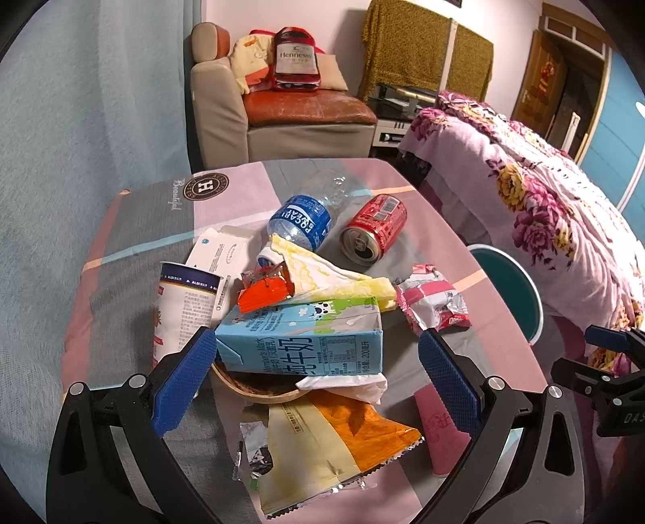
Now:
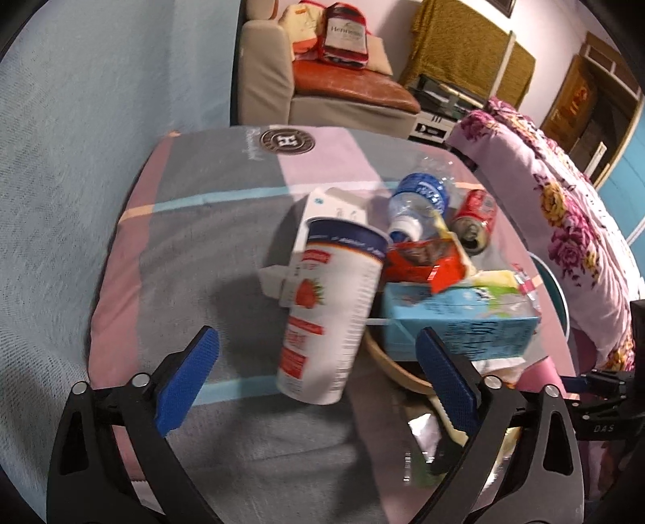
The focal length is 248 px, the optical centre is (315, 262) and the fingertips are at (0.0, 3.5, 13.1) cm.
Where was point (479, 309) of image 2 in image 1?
[303, 325]
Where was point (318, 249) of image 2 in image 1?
[160, 285]
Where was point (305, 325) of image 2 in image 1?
[157, 339]
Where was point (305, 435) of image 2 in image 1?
[183, 427]
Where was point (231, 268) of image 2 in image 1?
[145, 302]
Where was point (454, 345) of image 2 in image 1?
[272, 359]
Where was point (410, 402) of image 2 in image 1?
[256, 410]
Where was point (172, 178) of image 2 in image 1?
[117, 233]
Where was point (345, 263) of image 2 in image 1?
[171, 293]
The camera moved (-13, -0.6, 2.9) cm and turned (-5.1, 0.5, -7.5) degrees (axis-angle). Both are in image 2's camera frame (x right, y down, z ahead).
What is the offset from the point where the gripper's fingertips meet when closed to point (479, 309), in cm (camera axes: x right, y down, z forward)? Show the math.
Match in image 1: (303, 325)
Lens distortion: too large to triangulate
Depth ≈ 14.2 cm
Right of the camera ≈ 11.4 cm
Down from the camera ≈ 3.2 cm
From the fingertips = (right, down, depth) - fingertips = (11.4, 3.2, 14.2) - (0.0, 3.5, 13.1) = (11.4, -0.3, 1.1) cm
Between the fingers? no
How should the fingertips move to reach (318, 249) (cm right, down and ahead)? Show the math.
Match in image 1: (160, 285)
Lens distortion: too large to triangulate
Depth ≈ 14.2 cm
Right of the camera = (x - centre x) · depth / focal length = (318 - 315) · 14.2 / 248 = 0.2 cm
Down from the camera = (y - centre y) · depth / focal length = (249 - 262) · 14.2 / 248 = -0.7 cm
From the fingertips = (right, down, depth) - fingertips = (0.2, -0.7, 14.2) - (0.0, 3.5, 13.1) = (0.2, -4.2, 1.1) cm
Between the fingers? no
